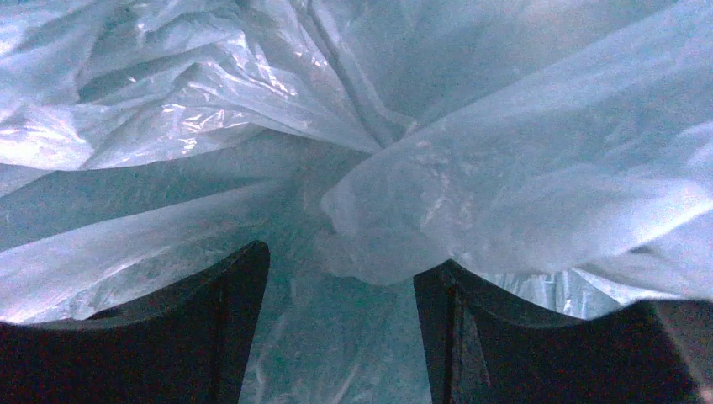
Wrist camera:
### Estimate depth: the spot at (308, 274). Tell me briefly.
I'd say 14.9 cm.

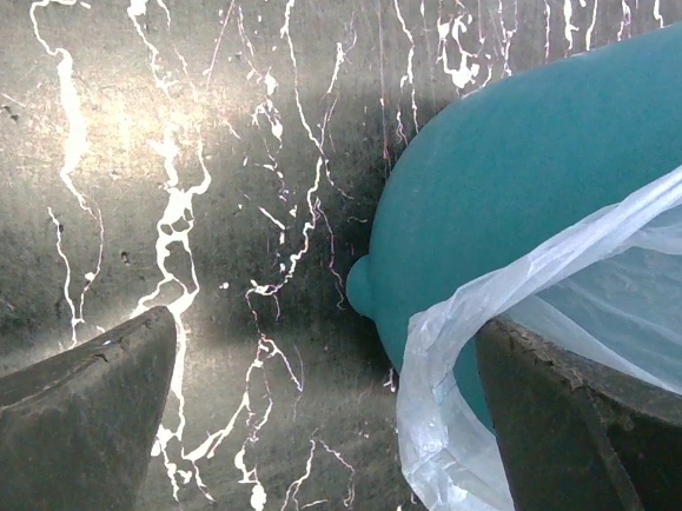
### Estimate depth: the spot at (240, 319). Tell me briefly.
I'd say 25.5 cm.

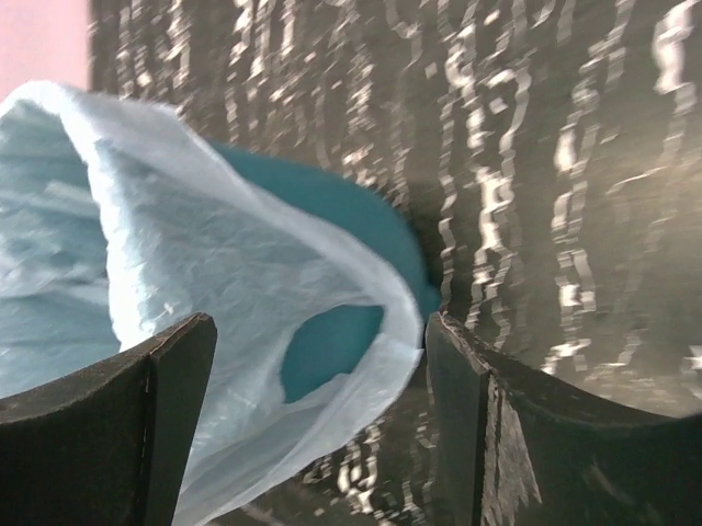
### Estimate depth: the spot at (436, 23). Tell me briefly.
I'd say 39.5 cm.

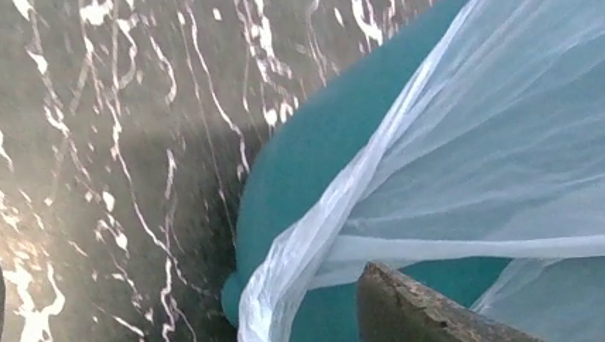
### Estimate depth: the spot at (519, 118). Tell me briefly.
I'd say 16.6 cm.

